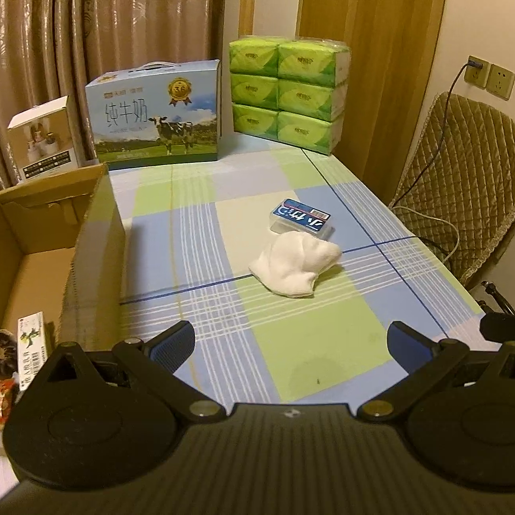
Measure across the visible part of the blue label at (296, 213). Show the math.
Actual span ~ 7.5 cm
Edge pixels: (278, 206), (324, 224)
Apparent span = sqrt((324 - 278)**2 + (224 - 206)**2) = 49 px
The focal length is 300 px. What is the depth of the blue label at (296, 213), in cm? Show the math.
Distance from the camera = focal length * actual span / apparent span = 300 * 7.5 / 49 = 45.9 cm
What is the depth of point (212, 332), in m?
0.318
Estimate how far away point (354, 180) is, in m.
0.589
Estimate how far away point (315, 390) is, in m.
0.279
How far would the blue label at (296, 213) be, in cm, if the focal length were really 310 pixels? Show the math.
Distance from the camera = focal length * actual span / apparent span = 310 * 7.5 / 49 = 47.4 cm
